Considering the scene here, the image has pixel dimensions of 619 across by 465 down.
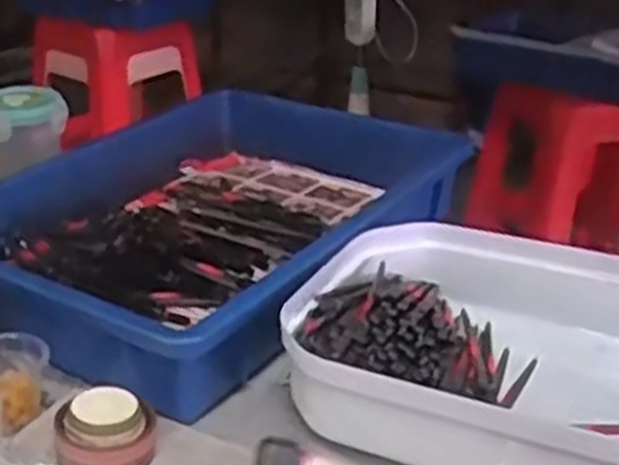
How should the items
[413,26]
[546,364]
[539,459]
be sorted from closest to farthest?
[539,459]
[546,364]
[413,26]

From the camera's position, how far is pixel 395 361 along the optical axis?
0.62 m

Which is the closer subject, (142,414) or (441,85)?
(142,414)

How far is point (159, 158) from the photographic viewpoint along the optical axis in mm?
939

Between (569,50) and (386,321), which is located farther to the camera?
(569,50)

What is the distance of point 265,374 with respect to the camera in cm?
65.7

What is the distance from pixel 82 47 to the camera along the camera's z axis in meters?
2.22

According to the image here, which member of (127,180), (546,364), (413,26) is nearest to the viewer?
(546,364)

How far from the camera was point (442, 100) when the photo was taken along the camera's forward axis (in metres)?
2.79

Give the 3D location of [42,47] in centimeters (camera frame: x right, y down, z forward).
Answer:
(-69.2, -47.9, 243.8)

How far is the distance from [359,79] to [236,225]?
1.74m

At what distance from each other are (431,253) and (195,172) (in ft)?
1.06

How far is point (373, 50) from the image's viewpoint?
8.441 feet

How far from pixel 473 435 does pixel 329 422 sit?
0.295 feet

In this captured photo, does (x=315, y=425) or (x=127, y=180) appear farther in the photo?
(x=127, y=180)

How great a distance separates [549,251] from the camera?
0.69 metres

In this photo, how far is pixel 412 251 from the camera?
0.73 m

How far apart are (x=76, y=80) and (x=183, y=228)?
150.9 cm

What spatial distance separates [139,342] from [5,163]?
411 mm

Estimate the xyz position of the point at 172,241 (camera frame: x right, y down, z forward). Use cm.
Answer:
(-11.1, 0.7, 77.0)

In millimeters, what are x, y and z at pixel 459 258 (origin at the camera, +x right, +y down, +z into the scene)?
(109, 19, 723)

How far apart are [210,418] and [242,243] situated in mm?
220

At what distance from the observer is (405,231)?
0.72 m
